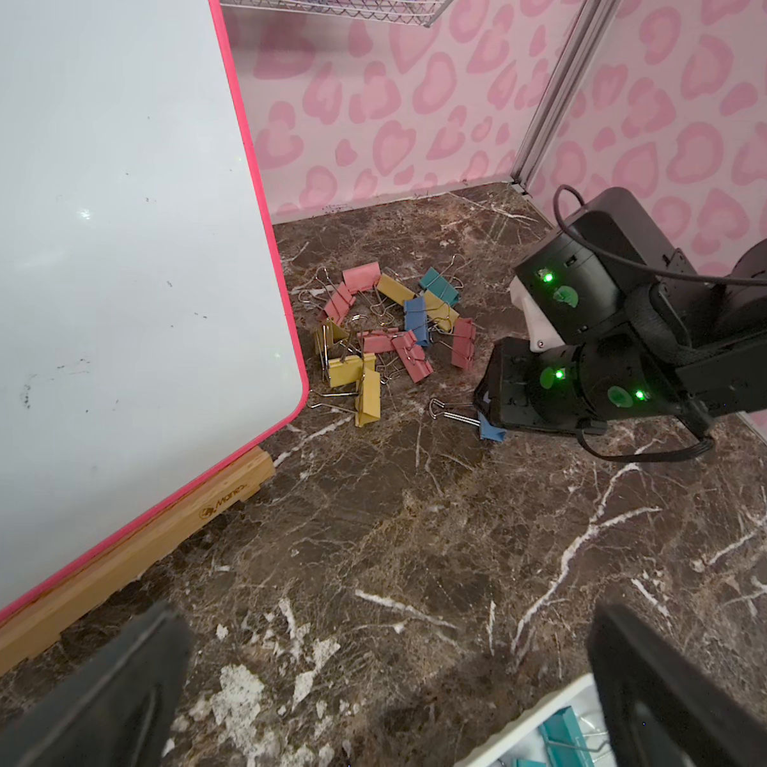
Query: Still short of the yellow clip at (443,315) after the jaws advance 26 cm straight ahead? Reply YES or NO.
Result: YES
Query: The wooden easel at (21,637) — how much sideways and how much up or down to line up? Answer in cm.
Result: 20.5 cm left; 13.9 cm down
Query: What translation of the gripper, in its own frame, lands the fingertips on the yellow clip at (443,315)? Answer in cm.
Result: 6.5 cm right; 7.7 cm down; 42.7 cm forward
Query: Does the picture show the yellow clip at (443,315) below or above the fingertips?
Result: above
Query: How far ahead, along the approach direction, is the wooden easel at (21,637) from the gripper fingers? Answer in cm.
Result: around 9.1 cm
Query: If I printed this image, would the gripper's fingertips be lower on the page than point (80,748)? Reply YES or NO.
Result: NO
